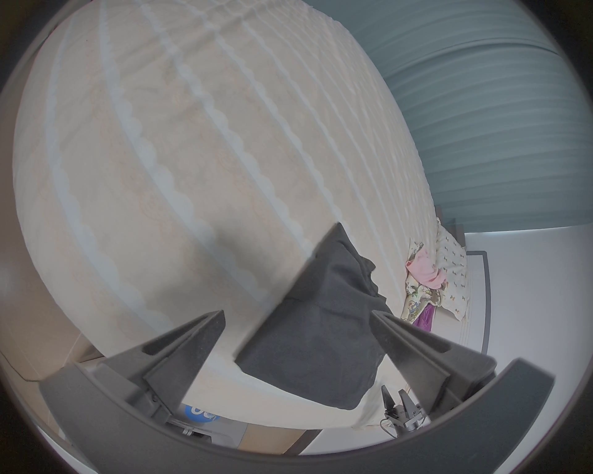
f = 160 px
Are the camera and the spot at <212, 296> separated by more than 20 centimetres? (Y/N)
N
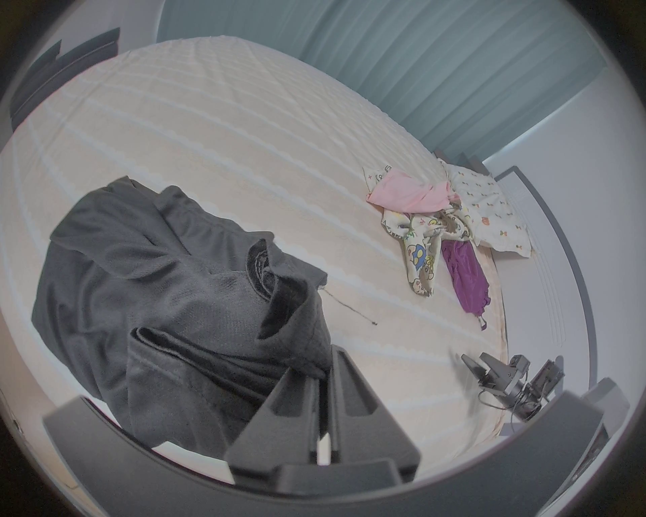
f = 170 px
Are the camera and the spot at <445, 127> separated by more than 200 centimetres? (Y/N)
N
